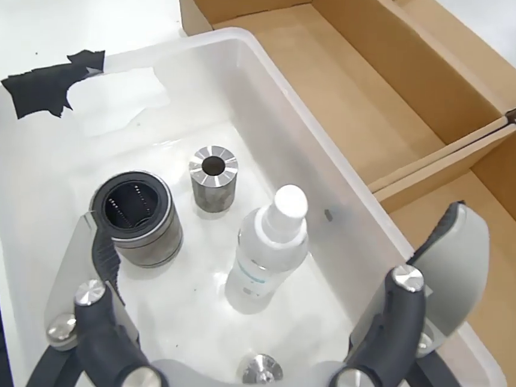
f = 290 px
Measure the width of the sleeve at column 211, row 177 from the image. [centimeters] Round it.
3
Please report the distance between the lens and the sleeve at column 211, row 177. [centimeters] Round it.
22
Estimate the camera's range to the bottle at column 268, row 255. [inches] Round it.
5
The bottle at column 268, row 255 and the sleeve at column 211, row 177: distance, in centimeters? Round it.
10
